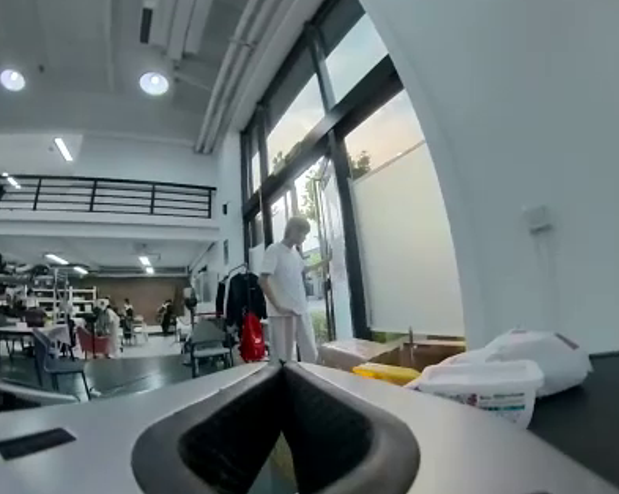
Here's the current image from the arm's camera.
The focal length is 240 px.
Query: Checking: how far is the white tub near 490,389 from my camera right now?
Result: around 0.24 m
Query: How far is the surface at 238,318 from the white tub near 490,389?
Result: around 2.89 m
Query: Guess how far the surface at 238,318 is from the lens.
Result: around 2.81 m
Query: I'd like the distance from the camera to the surface at 177,252.
Result: around 5.42 m
Query: What is the depth value of the surface at 249,310?
Result: around 2.87 m
Query: I'd like the distance from the camera to the surface at 213,29.
Result: around 3.04 m
Query: how much deeper in the frame is the surface at 128,55 than the surface at 355,57
Result: around 1.08 m
Query: Is the separation between the surface at 315,224 and the camera under 5 m? Write 1 for yes and 0 for no.
Result: 1
